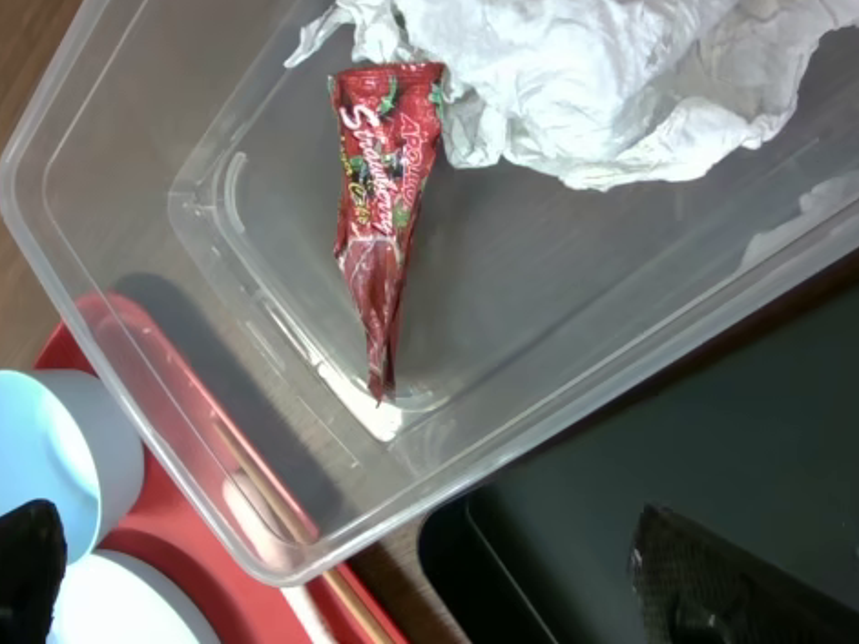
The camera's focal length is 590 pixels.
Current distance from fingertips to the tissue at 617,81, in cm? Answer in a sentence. The tissue at 617,81 sits 13.3cm from the gripper's fingertips.
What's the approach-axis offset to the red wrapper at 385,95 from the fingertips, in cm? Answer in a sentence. The remaining forward travel before the fingers are even with the red wrapper at 385,95 is 16.6cm.
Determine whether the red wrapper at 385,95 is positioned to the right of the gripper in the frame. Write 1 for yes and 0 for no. 1
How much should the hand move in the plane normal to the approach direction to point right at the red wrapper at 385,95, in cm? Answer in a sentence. Aligning the claw with the red wrapper at 385,95 in the gripper's frame takes 1.4cm right and 5.4cm up.
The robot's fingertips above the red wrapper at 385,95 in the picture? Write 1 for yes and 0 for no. 0.
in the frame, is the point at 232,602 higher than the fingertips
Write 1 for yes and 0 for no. 0.
